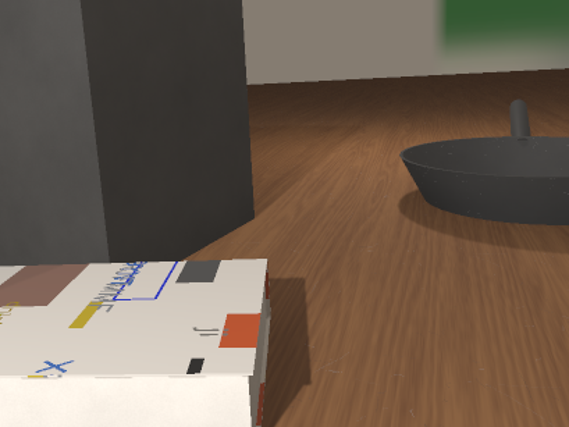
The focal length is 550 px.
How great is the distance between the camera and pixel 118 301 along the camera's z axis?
264 millimetres

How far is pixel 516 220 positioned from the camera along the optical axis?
0.478 meters

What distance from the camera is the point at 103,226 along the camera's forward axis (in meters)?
0.341

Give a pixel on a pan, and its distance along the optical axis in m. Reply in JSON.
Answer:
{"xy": [539, 160], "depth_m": 0.643}

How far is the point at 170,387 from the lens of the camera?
0.203m

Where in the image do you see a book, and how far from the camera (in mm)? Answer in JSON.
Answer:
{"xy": [60, 366], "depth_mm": 207}

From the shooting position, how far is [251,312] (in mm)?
248

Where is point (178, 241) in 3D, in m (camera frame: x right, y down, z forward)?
(-0.081, 0.021, 0.415)

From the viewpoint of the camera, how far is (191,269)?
30.3 cm

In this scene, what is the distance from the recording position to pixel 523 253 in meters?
0.409

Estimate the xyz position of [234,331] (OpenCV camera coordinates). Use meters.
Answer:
(-0.021, 0.049, 0.230)

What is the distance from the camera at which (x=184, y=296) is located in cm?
26.6

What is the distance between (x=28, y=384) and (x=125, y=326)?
4.6cm
